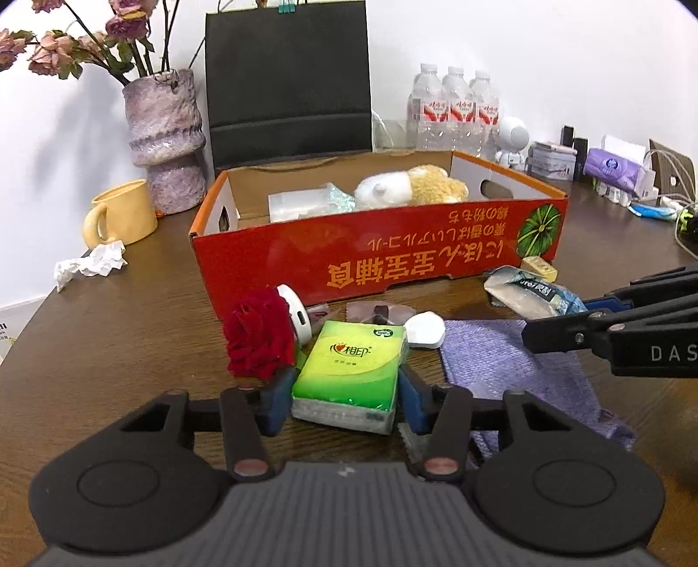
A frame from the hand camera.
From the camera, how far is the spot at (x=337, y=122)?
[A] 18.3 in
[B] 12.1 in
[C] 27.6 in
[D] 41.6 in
[A] 18.3 in
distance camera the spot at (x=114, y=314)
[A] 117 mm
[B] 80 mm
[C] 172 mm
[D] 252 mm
[D] 252 mm
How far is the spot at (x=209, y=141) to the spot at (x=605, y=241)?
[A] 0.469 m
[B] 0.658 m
[B] 0.658 m
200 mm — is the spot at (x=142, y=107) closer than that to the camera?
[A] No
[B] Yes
[A] No
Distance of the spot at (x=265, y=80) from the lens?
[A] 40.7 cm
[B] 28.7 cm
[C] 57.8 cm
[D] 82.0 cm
[A] 40.7 cm
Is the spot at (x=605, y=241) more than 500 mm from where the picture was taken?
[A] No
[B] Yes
[A] No
